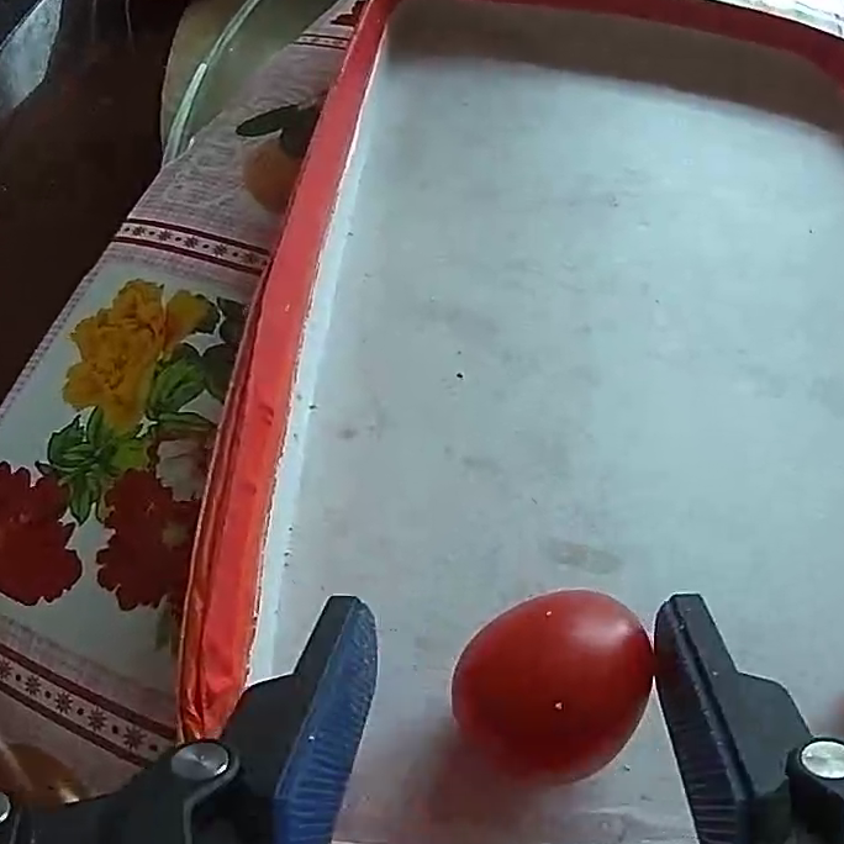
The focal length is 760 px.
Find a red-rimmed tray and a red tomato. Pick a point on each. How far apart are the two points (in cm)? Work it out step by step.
Red-rimmed tray: at (636, 296), depth ~ 20.4 cm
Red tomato: at (553, 680), depth ~ 11.1 cm
Gap across the image ~ 7.8 cm
Depth gap = 20.4 - 11.1 = 9.3 cm
Total distance = sqrt(gap across the image**2 + depth gap**2) = sqrt(7.8**2 + 9.3**2) = 12.1 cm
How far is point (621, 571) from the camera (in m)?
0.156
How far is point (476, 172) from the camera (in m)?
0.226
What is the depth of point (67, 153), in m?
0.262
